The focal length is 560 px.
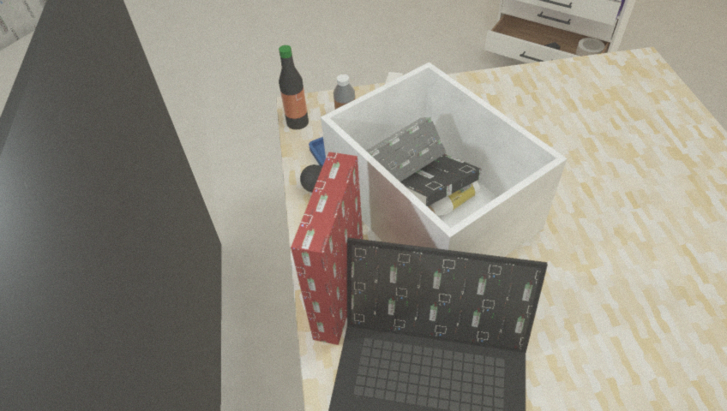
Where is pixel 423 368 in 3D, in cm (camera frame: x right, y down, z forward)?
(10.9, 30.0, 102.3)

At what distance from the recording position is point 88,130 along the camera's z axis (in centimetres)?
98.3

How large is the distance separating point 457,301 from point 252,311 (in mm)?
1032

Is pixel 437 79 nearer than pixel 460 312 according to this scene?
No

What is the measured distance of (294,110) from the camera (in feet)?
4.67

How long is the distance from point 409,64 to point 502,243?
1.74 m

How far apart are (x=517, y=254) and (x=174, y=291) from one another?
0.81 meters

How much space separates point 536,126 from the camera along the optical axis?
1.45 meters

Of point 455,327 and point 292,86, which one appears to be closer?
point 455,327

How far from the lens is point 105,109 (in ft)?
3.55

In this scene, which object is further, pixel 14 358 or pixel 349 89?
pixel 349 89

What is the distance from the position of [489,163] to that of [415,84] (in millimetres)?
249

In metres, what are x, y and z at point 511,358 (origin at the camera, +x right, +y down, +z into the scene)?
(0.273, 0.283, 1.030)

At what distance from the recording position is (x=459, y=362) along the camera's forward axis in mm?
1027

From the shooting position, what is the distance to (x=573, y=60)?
1619 millimetres

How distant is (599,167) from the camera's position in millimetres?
1344

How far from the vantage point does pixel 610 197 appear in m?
1.28

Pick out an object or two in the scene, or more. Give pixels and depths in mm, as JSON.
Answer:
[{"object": "bottle", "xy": [292, 92], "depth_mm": 1378}, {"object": "ball", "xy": [309, 176], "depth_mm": 1280}, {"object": "box", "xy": [328, 246], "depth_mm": 864}]
